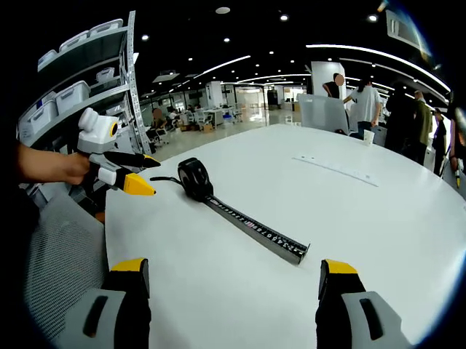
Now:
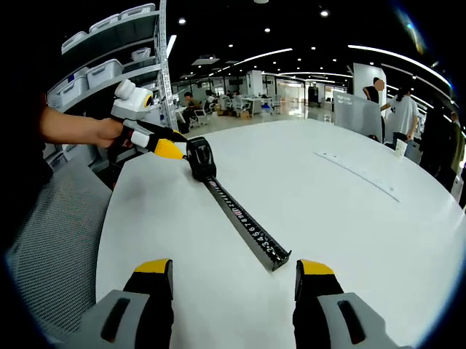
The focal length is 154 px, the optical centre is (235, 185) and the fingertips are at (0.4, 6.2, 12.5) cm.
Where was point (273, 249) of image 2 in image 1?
[293, 247]
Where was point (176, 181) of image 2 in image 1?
[174, 205]
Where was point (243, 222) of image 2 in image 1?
[260, 232]
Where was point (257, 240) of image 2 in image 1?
[278, 243]
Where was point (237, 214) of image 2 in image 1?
[251, 226]
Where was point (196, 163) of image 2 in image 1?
[193, 184]
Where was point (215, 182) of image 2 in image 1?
[215, 200]
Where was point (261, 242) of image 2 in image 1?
[281, 244]
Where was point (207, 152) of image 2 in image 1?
[203, 172]
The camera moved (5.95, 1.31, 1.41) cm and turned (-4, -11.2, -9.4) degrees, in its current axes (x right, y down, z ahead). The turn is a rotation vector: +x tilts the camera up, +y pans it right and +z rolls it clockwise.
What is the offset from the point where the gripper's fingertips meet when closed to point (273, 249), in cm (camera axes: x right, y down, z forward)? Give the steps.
In image 1: (293, 247)
Lens distortion: too large to triangulate
Estimated depth: about 16.5 cm
Right of the camera: about 4.4 cm
Down from the camera: about 7.4 cm
Offset = (right, down, depth) - fingertips = (4.4, 7.4, 16.5) - (0.4, 6.2, 12.5) = (4.0, 1.2, 4.0) cm
Is that point where the fingertips would close? no
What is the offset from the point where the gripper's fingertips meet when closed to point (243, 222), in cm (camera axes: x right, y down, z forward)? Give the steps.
In image 1: (260, 232)
Lens distortion: small
With the camera's turn undone = (260, 232) rotated by (4, 11.2, 9.4) degrees = (284, 228)
Shift in x = 284 - 243 = 41 px
Pixels from centre = 284 - 235 = 49 px
Depth = (focal length * move right - pixels from centre * move ahead) / shift = (154 * 5.95 - 49 * 1.41) / 41 = (916.3 - 69.09) / 41 = 847.21 / 41 = 20.7 cm
Right of the camera: about 1.2 cm
Down from the camera: about 5.1 cm
Offset = (right, down, depth) - fingertips = (1.2, 5.1, 20.7) - (0.4, 6.2, 12.5) = (0.8, -1.1, 8.2) cm
Is that point where the fingertips would close? no
